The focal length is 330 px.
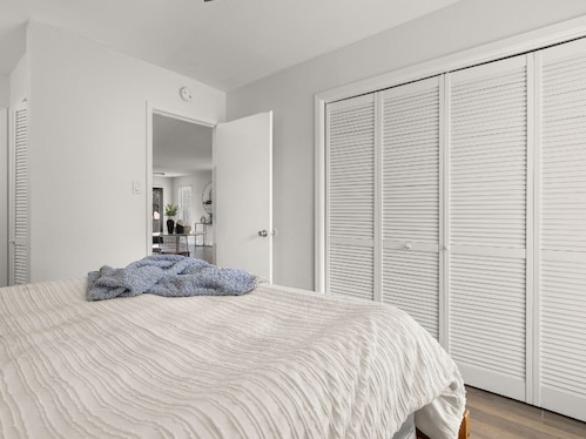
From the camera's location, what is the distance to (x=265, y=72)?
3.20 m

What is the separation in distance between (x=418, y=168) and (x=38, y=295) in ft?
7.62

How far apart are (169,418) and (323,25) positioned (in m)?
2.65

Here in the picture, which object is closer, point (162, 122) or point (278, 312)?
point (278, 312)

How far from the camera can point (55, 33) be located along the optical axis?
238 centimetres

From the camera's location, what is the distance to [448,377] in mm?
1082

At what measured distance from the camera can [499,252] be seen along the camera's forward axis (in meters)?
2.11

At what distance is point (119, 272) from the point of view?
1.45m

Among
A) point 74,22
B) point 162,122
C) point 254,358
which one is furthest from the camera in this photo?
point 162,122

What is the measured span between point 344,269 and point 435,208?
87cm

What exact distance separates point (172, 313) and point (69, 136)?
205cm

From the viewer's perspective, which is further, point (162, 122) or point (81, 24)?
point (162, 122)

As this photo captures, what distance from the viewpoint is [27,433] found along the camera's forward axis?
49 cm

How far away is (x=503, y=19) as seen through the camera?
6.79 feet

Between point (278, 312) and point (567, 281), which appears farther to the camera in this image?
point (567, 281)

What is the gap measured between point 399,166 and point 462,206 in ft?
1.67

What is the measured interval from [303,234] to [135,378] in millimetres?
2397

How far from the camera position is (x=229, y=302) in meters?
1.31

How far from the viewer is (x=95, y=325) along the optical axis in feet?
3.34

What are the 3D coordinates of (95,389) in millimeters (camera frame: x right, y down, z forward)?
(-394, 338, 649)

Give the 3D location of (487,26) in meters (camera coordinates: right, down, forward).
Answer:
(1.20, -1.20, 2.12)

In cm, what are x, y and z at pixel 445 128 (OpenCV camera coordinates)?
(102, -61, 229)

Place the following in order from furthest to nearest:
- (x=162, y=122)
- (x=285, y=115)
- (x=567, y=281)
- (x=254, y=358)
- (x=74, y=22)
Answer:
(x=162, y=122)
(x=285, y=115)
(x=74, y=22)
(x=567, y=281)
(x=254, y=358)
